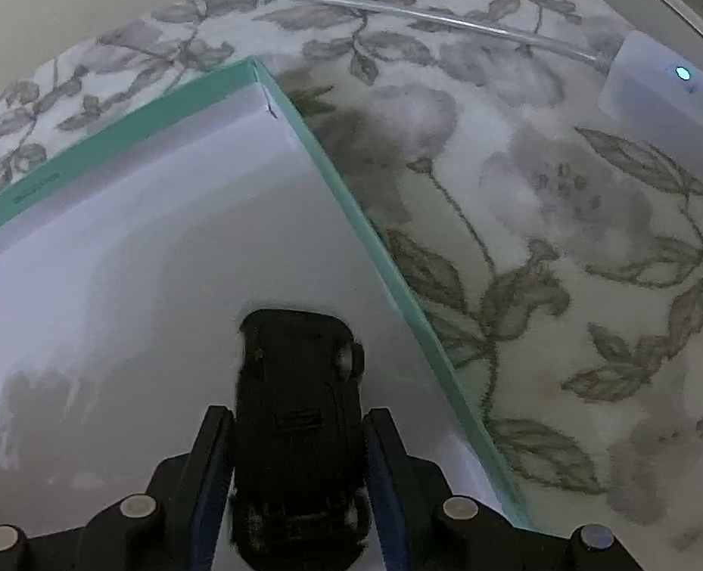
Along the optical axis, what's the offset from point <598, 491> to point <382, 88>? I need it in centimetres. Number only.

7.8

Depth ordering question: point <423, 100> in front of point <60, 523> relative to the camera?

No

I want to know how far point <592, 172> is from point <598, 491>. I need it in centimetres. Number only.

12.7

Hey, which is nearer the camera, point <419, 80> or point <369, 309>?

point <369, 309>

